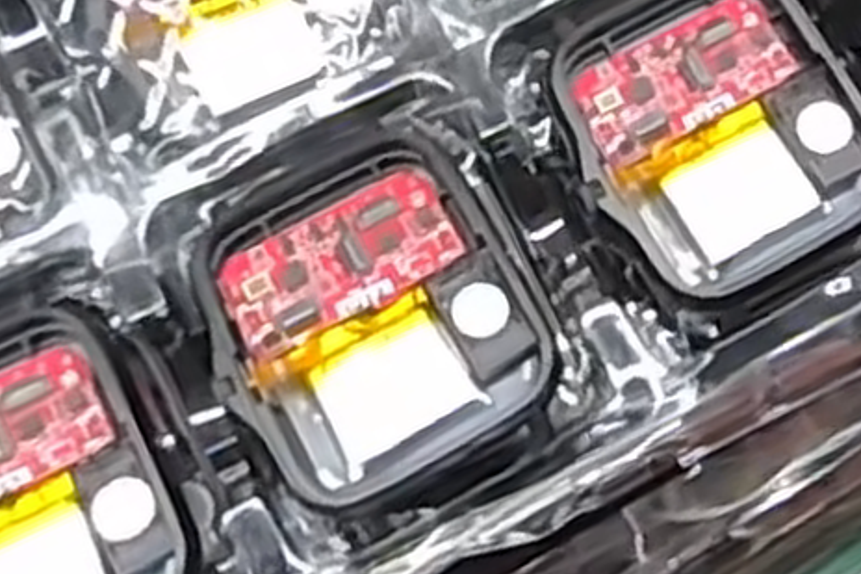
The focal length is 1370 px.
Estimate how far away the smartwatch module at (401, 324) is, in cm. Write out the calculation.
Opposite edges: (305, 192), (452, 461)
Real span: about 4.0 cm
Apparent span = sqrt((452 - 305)^2 + (461 - 192)^2) = 307 px
Depth = focal length * real span / apparent span = 1370 * 4.0 / 307 = 17.9 cm
